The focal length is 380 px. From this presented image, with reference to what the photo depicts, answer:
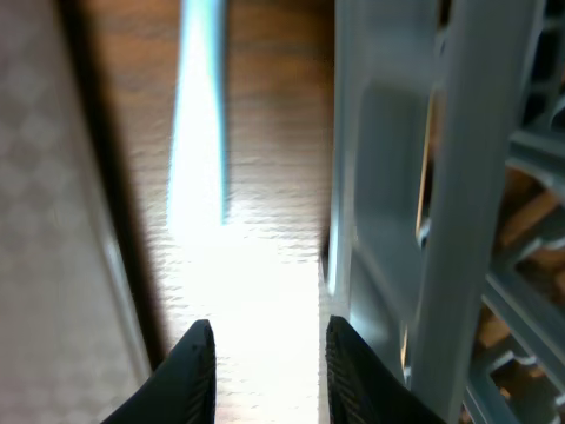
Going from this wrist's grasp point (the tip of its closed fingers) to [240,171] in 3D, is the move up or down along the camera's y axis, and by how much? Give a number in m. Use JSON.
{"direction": "up", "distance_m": 0.050}

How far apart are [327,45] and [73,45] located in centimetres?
9.0

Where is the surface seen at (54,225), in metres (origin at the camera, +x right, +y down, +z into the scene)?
(-0.095, 0.006, 0.157)

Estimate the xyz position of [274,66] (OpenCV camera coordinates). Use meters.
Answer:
(-0.003, -0.052, 0.136)

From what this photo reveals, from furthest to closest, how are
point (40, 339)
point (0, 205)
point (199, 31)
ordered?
point (40, 339) → point (0, 205) → point (199, 31)

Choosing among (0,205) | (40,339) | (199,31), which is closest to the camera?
(199,31)

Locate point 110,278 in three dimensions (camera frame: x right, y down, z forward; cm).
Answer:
(-7.5, 2.9, 16.5)

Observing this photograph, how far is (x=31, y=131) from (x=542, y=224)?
0.204 metres

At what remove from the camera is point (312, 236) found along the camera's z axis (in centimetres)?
16.1

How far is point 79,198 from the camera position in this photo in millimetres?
152

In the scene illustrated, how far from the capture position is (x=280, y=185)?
0.153 m

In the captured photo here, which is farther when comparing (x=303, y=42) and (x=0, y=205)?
(x=0, y=205)

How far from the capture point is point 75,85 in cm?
13.7

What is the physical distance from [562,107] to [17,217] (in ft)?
0.708

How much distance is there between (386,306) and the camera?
0.561 feet

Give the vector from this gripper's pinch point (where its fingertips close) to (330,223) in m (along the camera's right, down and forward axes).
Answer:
(0.022, -0.030, 0.063)

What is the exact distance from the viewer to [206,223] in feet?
0.521

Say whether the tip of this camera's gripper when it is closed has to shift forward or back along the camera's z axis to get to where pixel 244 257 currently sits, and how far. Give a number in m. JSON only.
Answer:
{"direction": "forward", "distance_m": 0.070}

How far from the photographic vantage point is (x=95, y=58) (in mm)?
135

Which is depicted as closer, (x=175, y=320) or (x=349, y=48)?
(x=349, y=48)

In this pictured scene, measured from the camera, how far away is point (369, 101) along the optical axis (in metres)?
0.144

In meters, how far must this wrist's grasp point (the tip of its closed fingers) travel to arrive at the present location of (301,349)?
0.093

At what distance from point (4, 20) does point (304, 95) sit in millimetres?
107

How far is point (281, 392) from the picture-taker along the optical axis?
192 millimetres

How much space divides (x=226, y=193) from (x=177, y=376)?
0.096 meters

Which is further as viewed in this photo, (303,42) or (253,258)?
(253,258)

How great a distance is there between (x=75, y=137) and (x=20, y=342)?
4.30 inches
